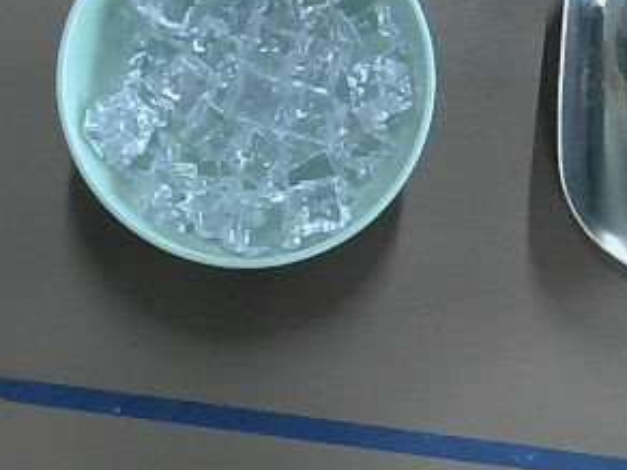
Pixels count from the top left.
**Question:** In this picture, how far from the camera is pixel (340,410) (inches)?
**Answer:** About 15.9 inches from the camera.

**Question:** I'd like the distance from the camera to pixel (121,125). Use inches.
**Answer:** I'd say 14.9 inches.

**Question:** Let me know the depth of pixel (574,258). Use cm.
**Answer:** 40.8 centimetres or so.

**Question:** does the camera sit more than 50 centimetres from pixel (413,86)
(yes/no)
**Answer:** No

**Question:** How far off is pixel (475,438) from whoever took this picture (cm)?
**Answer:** I'd say 40.0 centimetres.

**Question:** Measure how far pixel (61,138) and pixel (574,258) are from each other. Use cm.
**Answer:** 21.8 centimetres

